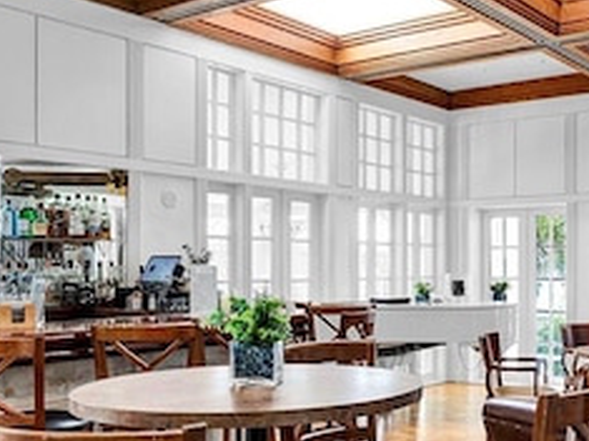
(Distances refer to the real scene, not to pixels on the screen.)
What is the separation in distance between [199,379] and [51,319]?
3.52 metres

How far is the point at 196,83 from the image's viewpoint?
6.73 m

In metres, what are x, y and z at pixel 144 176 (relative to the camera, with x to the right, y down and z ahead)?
(-1.05, -0.31, 6.39)

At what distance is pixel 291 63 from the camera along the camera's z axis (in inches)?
291

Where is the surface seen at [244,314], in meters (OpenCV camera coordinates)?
(-0.13, 0.27, 2.31)

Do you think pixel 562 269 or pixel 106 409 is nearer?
pixel 106 409

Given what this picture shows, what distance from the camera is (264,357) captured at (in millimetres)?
2296

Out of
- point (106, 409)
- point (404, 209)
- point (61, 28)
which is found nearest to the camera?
point (106, 409)

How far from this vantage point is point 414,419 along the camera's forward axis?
665 cm

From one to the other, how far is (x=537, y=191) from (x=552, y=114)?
0.83m

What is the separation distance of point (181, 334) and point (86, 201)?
9.17 ft

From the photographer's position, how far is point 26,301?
4405mm

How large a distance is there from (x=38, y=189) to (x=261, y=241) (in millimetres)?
2053

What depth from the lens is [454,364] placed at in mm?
8747

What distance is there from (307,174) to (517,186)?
93.8 inches

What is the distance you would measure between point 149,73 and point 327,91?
182 cm

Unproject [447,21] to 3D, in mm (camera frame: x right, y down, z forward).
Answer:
(1266, -1629, 6495)

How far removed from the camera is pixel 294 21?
23.3ft

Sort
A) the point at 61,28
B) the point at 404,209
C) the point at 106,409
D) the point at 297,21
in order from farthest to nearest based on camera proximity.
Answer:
the point at 404,209 > the point at 297,21 > the point at 61,28 > the point at 106,409

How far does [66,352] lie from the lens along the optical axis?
3750 mm

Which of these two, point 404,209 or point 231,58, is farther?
point 404,209

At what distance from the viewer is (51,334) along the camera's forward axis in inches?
145
